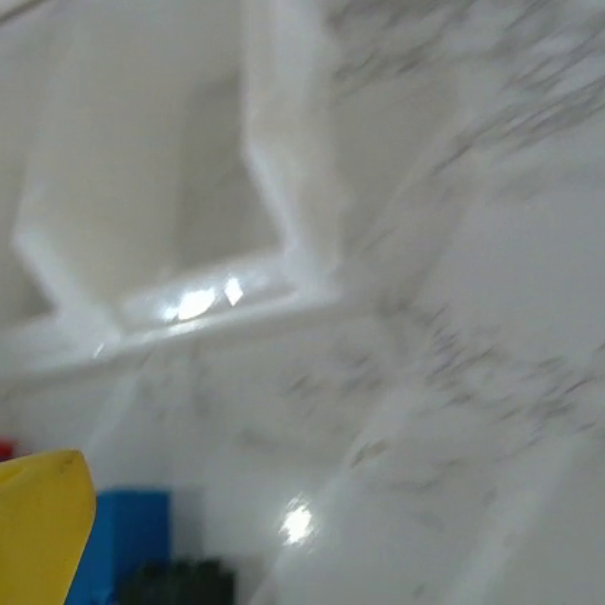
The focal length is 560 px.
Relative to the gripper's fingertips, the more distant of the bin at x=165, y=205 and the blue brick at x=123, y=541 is the bin.
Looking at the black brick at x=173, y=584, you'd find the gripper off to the right in this shot.
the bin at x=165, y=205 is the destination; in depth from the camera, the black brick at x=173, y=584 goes farther
